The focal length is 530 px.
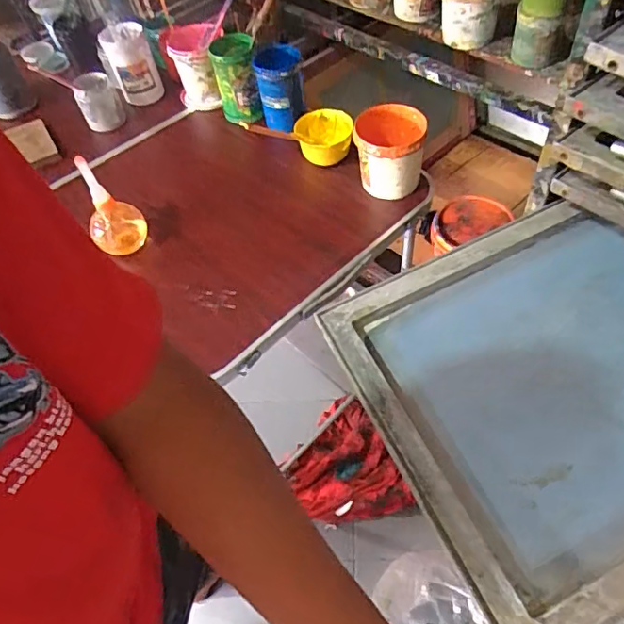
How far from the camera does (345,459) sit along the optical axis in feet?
4.491

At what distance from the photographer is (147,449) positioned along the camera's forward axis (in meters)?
0.351

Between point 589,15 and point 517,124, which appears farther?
point 517,124

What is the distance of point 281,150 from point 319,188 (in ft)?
0.389

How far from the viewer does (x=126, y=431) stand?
0.348 metres

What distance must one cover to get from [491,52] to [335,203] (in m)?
0.457

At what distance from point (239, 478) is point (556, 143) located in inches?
23.98

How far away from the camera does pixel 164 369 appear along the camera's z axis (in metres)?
0.350

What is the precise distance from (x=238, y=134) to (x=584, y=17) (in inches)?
28.17

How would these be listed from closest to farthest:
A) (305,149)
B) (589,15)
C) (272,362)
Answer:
(589,15) → (305,149) → (272,362)

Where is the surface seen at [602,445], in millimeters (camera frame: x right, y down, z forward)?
(353, 161, 637)

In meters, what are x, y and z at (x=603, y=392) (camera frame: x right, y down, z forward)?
(0.376, 0.103, 0.673)

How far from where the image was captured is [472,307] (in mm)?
762

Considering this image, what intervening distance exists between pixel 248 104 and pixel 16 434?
3.112ft

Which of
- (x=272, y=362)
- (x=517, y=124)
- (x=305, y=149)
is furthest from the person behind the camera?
(x=517, y=124)

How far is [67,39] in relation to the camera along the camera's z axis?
4.123ft

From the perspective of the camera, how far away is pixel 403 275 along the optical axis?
0.778 metres

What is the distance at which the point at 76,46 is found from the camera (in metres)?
1.265

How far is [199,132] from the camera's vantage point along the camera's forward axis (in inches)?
45.09

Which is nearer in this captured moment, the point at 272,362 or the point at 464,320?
the point at 464,320

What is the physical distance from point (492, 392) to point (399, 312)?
0.170 metres

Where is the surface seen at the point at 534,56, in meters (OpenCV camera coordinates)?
(0.434, -0.498, 0.980)
